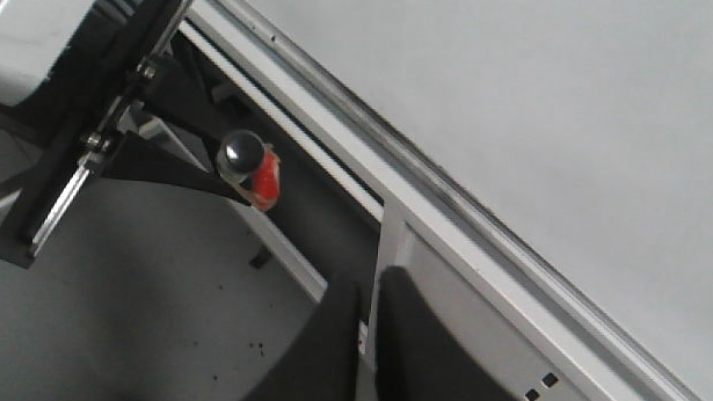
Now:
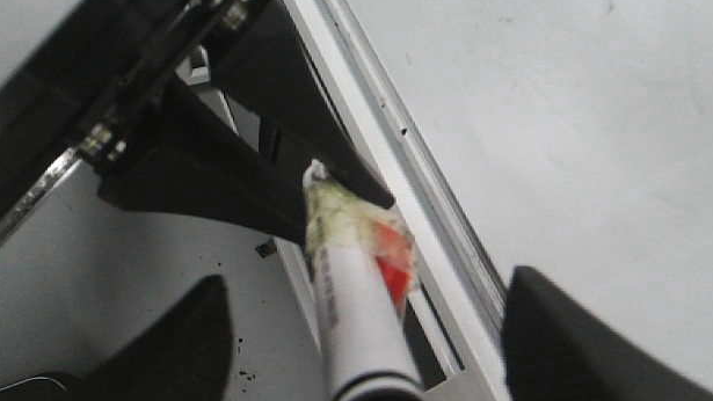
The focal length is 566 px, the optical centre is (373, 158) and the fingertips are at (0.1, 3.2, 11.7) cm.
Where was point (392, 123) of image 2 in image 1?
[263, 37]
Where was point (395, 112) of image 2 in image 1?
[263, 27]
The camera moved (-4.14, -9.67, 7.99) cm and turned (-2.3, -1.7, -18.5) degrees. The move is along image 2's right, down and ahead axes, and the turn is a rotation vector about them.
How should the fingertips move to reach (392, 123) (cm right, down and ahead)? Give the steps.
Same point in image 1: (263, 37)
Lens distortion: small
With the camera's turn undone = (263, 37) rotated by (2.3, 1.7, 18.5) degrees = (327, -12)
Disparity in y = -12 - 123 = -135 px
Pixels from centre = -12 - 158 = -170 px
Depth = (focal length × move down - pixels from centre × move ahead) / disparity = (566 × (-9.67) - (-170) × 7.99) / (-135) = (-5473.22 - (-1358.3)) / (-135) = -4114.92 / (-135) = 30.5 cm
Right of the camera = (x - centre x) × depth / focal length = (392 - 373) × 30.5 / 566 = 1.0 cm
Down from the camera = (y - centre y) × depth / focal length = (123 - 158) × 30.5 / 566 = -1.9 cm
Offset = (right, down, depth) - fingertips = (1.0, -1.9, 30.5) - (0.1, 3.2, 11.7) = (0.9, -5.1, 18.8) cm
Is that point where the fingertips would close? no
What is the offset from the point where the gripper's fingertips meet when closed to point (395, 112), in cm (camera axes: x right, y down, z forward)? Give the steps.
Same point in image 1: (263, 27)
Lens distortion: small
With the camera's turn undone = (263, 27) rotated by (2.3, 1.7, 18.5) degrees = (330, -22)
Disparity in y = -22 - 112 = -134 px
Pixels from centre = -22 - 158 = -180 px
Depth = (focal length × move down - pixels from centre × move ahead) / disparity = (566 × (-9.67) - (-180) × 7.99) / (-134) = (-5473.22 - (-1438.2)) / (-134) = -4035.02 / (-134) = 30.1 cm
Right of the camera = (x - centre x) × depth / focal length = (395 - 373) × 30.1 / 566 = 1.2 cm
Down from the camera = (y - centre y) × depth / focal length = (112 - 158) × 30.1 / 566 = -2.4 cm
Offset = (right, down, depth) - fingertips = (1.2, -2.4, 30.1) - (0.1, 3.2, 11.7) = (1.1, -5.6, 18.4) cm
Is that point where the fingertips would close? no
